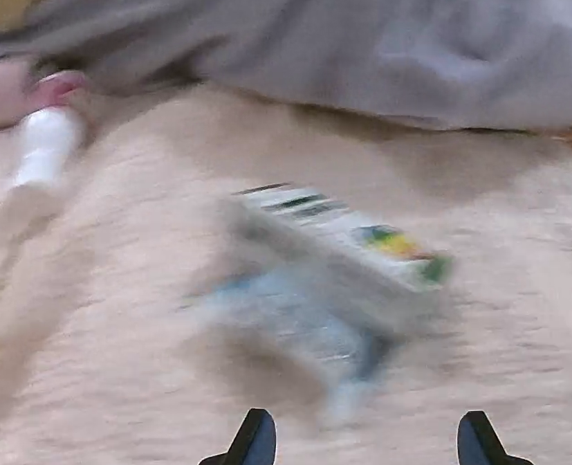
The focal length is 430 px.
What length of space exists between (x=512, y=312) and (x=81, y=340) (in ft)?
0.766

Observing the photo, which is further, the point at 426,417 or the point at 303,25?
the point at 303,25

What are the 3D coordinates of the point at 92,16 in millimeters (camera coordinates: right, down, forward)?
(-162, -180, 291)

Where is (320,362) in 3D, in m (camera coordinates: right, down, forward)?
(0.014, 0.055, 0.174)

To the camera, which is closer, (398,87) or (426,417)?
(426,417)

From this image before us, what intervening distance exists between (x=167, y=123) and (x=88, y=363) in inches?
6.86

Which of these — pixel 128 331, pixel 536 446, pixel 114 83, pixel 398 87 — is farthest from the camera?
pixel 114 83

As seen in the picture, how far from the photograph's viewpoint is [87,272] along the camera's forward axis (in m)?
0.227

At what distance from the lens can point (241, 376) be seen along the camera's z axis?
19.1 cm

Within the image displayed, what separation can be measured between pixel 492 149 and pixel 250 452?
0.915ft

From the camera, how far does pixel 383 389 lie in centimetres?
18.5

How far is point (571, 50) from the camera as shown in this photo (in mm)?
219

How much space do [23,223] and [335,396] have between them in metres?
0.232

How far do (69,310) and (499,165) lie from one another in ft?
0.955

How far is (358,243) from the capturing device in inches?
7.49

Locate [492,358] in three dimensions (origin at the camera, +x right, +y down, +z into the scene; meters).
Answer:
(0.103, 0.061, 0.190)

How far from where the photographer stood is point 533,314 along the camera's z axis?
0.669 feet

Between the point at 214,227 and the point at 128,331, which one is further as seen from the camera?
the point at 214,227

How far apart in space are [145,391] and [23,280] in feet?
0.369

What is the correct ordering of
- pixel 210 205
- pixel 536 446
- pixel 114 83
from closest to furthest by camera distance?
pixel 536 446 → pixel 210 205 → pixel 114 83

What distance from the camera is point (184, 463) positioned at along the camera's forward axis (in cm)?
16.2

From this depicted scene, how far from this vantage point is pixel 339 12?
261 mm

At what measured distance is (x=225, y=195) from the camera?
0.268 meters
